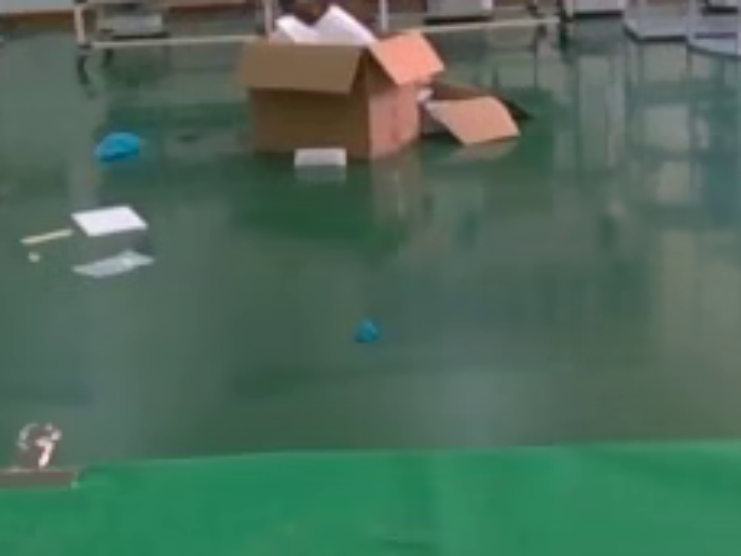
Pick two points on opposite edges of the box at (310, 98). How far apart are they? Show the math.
Real span ≈ 57.0 cm
Edges: (251, 101), (416, 94)
Apparent span = sqrt((416 - 251)^2 + (101 - 94)^2) = 165 px
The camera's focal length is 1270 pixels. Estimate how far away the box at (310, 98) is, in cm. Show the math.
Depth = focal length * real span / apparent span = 1270 * 57.0 / 165 = 438.7 cm
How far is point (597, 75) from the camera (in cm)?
568.6
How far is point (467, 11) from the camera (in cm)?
671.0
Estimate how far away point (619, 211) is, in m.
4.038
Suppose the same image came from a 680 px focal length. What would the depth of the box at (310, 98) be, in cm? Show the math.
Depth = focal length * real span / apparent span = 680 * 57.0 / 165 = 234.9 cm
